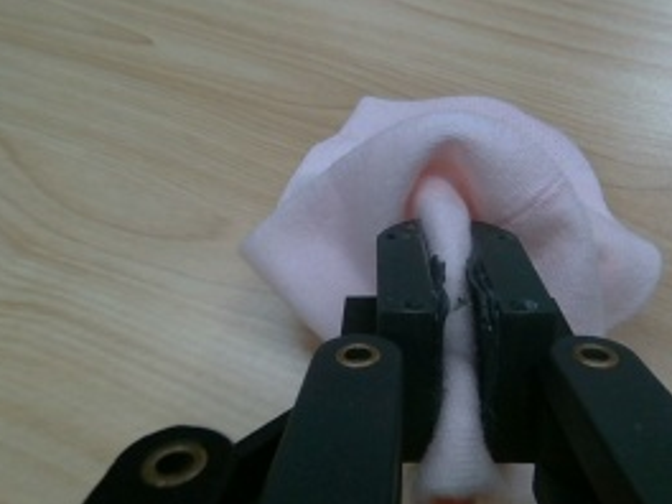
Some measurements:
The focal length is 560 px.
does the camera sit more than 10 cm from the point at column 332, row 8 yes
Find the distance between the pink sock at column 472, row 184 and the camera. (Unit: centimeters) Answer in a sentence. The pink sock at column 472, row 184 is at a depth of 9.7 cm.
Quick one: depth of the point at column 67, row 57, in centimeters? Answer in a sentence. Seen from the camera, the point at column 67, row 57 lies at a depth of 22.2 cm.
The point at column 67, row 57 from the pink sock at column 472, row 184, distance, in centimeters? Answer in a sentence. Between the point at column 67, row 57 and the pink sock at column 472, row 184, the distance is 18.8 cm.
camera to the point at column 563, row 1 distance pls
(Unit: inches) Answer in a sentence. The point at column 563, row 1 appears at a camera distance of 7.7 in.
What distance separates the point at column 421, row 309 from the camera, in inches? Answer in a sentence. The point at column 421, row 309 sits 2.9 in from the camera.
